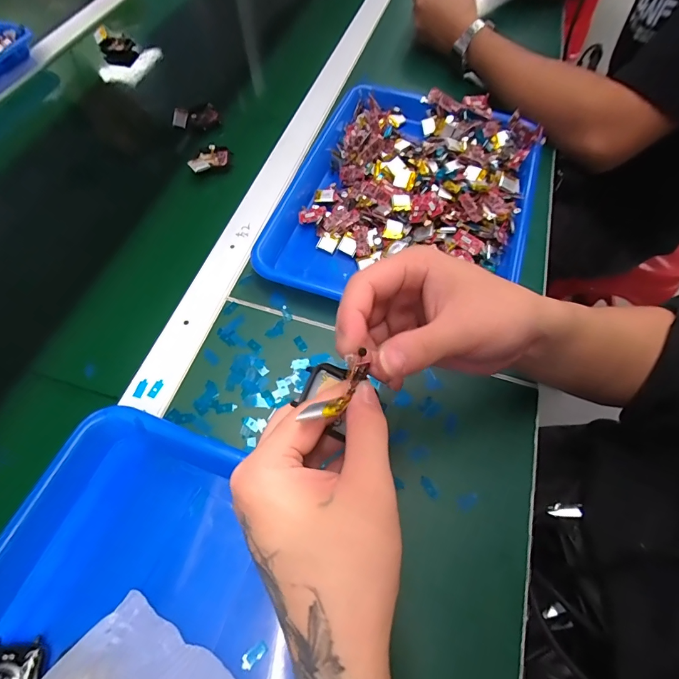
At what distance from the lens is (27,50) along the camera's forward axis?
0.55 metres

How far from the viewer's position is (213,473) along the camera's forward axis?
0.30m

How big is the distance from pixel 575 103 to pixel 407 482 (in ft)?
1.48

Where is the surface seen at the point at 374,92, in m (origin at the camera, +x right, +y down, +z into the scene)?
(0.045, -0.316, 0.494)

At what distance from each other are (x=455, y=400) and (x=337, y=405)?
0.19 meters

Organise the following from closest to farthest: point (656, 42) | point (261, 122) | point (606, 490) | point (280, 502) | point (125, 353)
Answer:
point (280, 502) < point (606, 490) < point (656, 42) < point (125, 353) < point (261, 122)

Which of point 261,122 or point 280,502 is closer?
point 280,502

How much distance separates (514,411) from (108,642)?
317 millimetres

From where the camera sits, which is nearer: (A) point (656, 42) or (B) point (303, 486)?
(B) point (303, 486)

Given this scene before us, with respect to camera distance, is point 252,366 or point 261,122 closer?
point 252,366

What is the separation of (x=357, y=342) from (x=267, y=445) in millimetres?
67

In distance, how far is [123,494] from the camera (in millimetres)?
288

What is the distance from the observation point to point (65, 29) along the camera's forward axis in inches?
23.74

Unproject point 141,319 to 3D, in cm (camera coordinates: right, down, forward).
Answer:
(-34.8, -3.6, 68.1)

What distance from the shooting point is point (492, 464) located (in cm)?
31.4

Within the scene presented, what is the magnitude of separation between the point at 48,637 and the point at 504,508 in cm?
32.3

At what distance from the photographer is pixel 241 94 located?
4.076ft

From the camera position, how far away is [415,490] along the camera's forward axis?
0.30 metres

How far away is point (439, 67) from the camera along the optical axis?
1.926 ft

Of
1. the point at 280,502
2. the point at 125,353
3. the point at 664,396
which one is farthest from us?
the point at 125,353

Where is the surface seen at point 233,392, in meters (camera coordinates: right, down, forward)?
(-0.091, 0.046, 0.332)

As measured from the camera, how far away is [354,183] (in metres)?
0.44

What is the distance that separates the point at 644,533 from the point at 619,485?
4.8 cm
